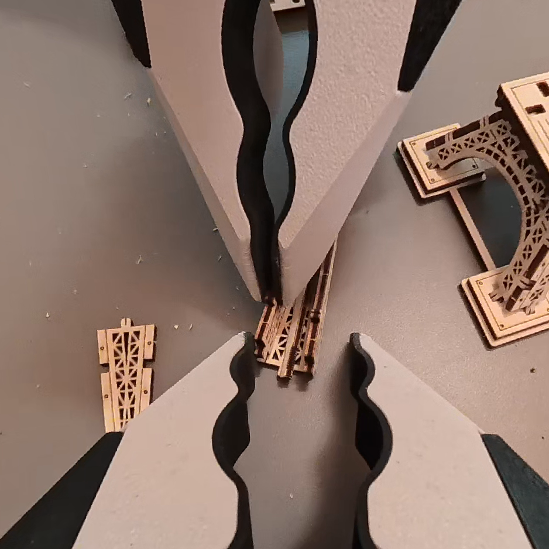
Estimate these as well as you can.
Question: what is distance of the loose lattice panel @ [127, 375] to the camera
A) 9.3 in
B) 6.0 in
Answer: B)

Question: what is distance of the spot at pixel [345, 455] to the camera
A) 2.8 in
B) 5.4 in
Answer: B)

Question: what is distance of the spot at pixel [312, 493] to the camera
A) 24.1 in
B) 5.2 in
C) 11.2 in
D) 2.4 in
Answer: B)

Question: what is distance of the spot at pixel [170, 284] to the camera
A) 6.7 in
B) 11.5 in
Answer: A)

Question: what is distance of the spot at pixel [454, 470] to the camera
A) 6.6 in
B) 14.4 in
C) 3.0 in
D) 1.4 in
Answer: C)

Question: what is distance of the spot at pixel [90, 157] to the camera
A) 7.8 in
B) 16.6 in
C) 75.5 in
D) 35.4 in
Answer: A)

